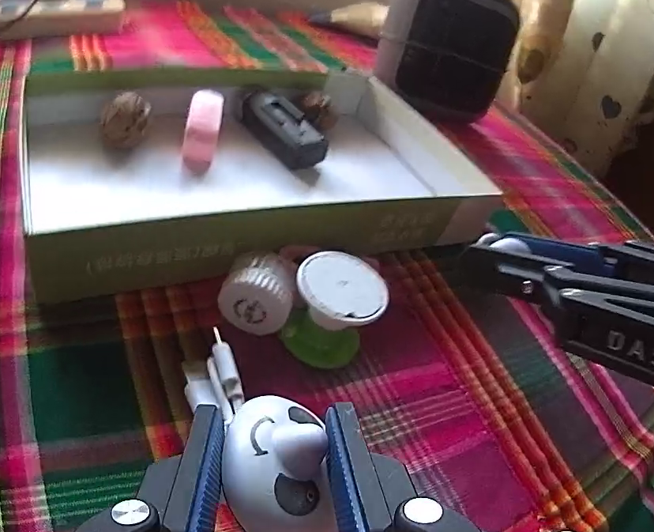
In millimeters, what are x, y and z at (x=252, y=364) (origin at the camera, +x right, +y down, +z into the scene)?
(-27, 36, 175)

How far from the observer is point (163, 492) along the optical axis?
79 mm

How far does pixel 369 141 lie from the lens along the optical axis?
1.107 feet

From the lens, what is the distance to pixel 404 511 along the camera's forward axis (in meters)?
0.076

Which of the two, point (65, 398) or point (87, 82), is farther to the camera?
point (87, 82)

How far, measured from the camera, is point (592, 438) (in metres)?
0.200

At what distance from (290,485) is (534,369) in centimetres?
16.3

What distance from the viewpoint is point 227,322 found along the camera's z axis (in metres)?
0.186

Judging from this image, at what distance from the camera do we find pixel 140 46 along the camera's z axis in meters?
0.377

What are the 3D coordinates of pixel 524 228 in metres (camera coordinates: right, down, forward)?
(0.140, -0.028, 0.323)

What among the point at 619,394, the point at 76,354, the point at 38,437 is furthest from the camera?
the point at 619,394

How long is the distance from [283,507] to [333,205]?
0.424 feet

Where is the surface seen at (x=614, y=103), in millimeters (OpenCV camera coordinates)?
(602, -340, 844)

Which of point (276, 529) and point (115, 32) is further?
point (115, 32)

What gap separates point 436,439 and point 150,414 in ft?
0.349

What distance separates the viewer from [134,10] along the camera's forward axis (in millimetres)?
461

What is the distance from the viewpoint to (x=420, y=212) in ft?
0.771

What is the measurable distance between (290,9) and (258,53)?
0.885 ft

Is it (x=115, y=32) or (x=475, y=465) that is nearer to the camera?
(x=475, y=465)

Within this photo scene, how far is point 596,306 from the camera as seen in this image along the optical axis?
13.1cm

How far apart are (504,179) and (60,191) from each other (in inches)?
12.61

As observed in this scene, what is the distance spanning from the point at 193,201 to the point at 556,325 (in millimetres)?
174

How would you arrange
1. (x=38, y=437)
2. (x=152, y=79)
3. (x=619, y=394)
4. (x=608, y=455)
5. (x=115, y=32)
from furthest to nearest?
(x=115, y=32)
(x=152, y=79)
(x=619, y=394)
(x=608, y=455)
(x=38, y=437)
